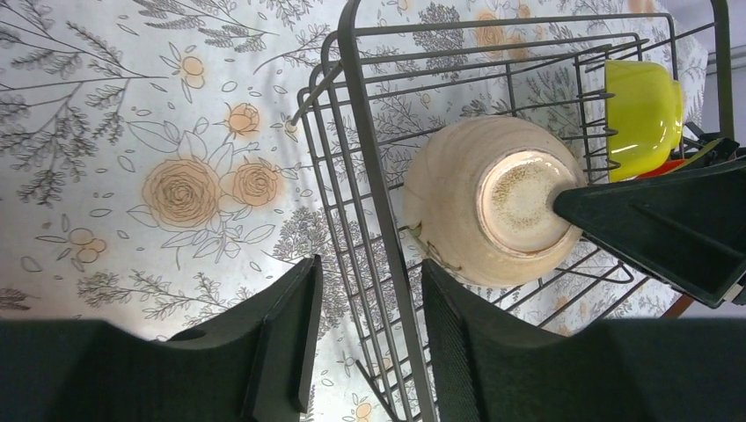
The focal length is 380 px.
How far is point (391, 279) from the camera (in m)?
0.286
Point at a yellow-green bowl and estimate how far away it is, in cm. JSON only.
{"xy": [642, 110], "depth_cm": 30.4}
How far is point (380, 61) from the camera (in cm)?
26.6
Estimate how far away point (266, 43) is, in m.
0.233
